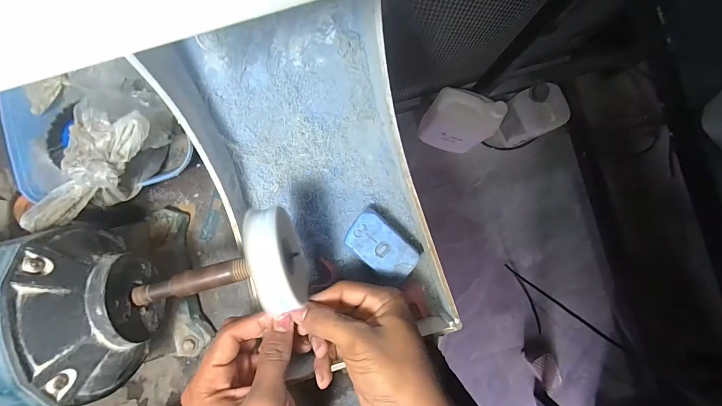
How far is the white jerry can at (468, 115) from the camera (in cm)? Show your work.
Edges: (428, 107), (497, 129)
Real size ≈ 21.7 cm
Size in the image = √((497 − 428)² + (129 − 107)²) = 72 px
Focal length ≈ 330 px
Depth = focal length × real size ÷ size in the image = 330 × 21.7 ÷ 72 = 99.5 cm
